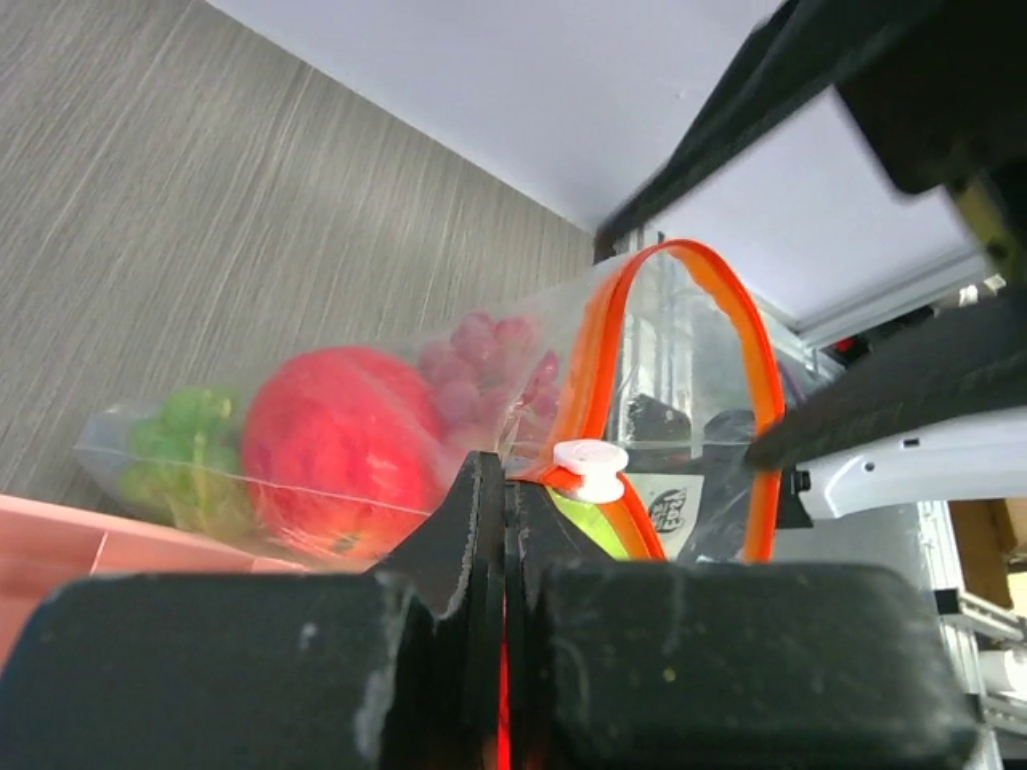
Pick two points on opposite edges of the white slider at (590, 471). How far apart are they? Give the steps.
Actual size ≈ 1.4 cm
Edges: (553, 463), (616, 477)
Size in the image = sqrt((616 - 553)^2 + (477 - 463)^2) = 65 px
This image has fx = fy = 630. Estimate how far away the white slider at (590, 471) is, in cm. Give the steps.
Depth = focal length * actual size / size in the image = 630 * 1.4 / 65 = 13.6 cm
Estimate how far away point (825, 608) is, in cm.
3.3
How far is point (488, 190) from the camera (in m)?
0.56
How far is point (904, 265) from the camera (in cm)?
69.1
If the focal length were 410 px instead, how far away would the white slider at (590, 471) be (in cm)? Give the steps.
Depth = focal length * actual size / size in the image = 410 * 1.4 / 65 = 8.8 cm
